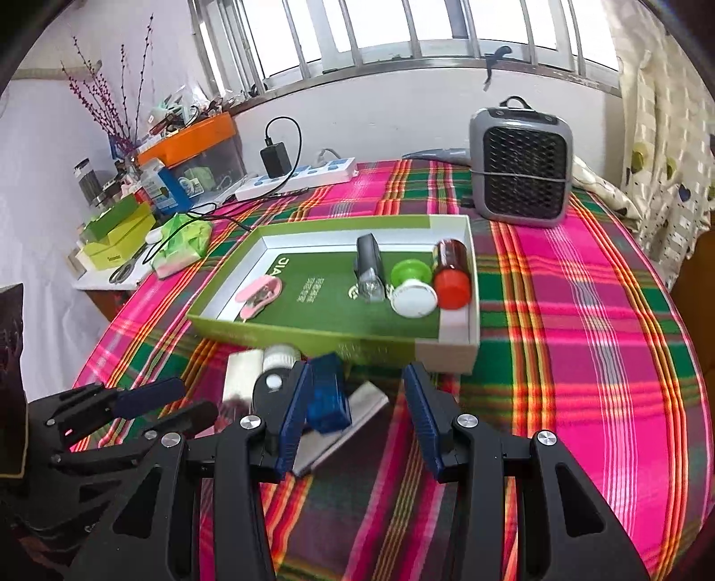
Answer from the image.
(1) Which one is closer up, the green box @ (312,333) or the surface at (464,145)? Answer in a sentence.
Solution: The green box @ (312,333) is the nearer one.
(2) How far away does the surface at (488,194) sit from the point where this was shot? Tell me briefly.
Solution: 0.251 m.
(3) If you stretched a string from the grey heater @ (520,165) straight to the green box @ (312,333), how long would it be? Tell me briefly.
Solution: roughly 0.253 m
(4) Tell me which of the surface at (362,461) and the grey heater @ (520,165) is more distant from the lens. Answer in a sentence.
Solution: The grey heater @ (520,165), it's more distant.
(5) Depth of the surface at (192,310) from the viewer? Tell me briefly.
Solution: Close to 0.223 m.
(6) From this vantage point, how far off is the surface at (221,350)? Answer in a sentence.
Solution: Its depth is about 0.226 m.
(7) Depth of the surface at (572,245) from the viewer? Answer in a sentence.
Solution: It's 0.227 m away.
